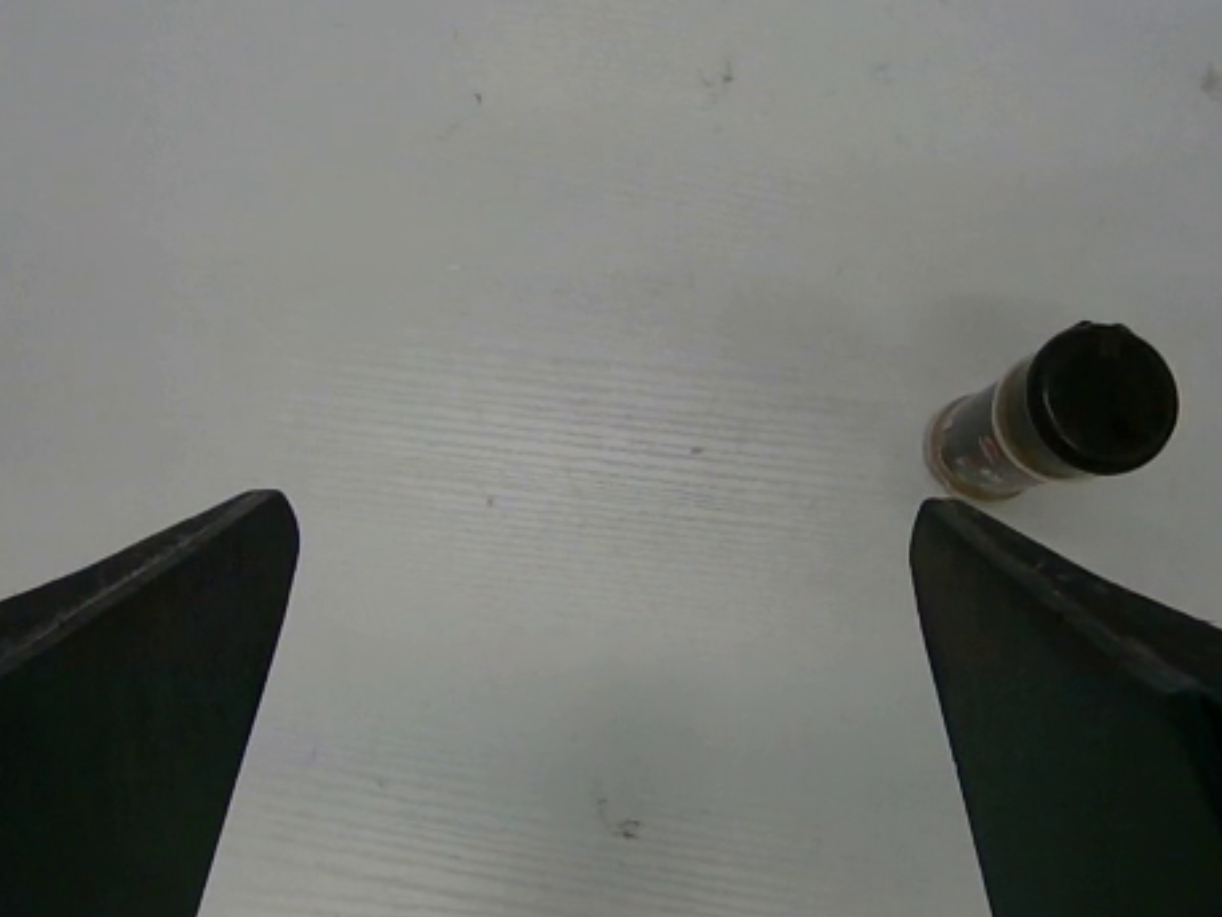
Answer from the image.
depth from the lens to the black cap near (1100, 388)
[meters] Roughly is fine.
0.27m.
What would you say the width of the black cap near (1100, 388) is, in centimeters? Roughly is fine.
4cm.
